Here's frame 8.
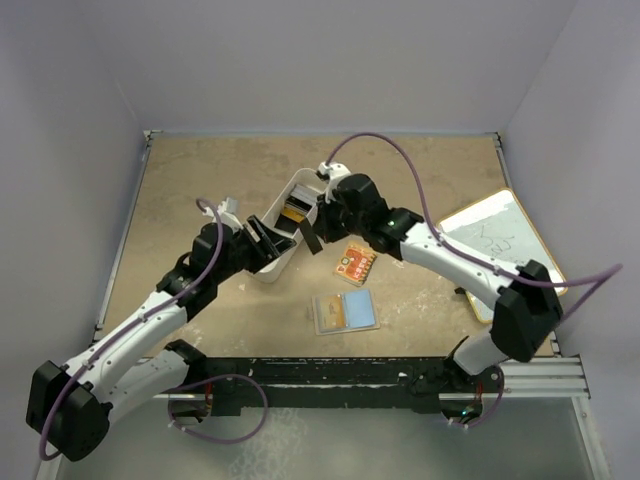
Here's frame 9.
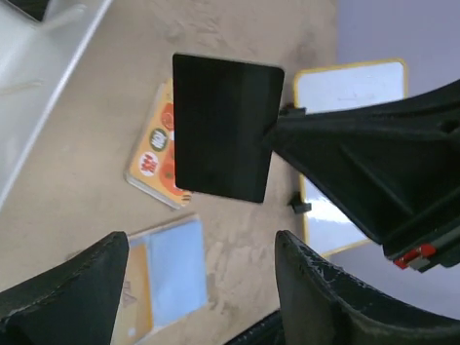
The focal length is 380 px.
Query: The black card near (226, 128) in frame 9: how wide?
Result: 4.9 cm
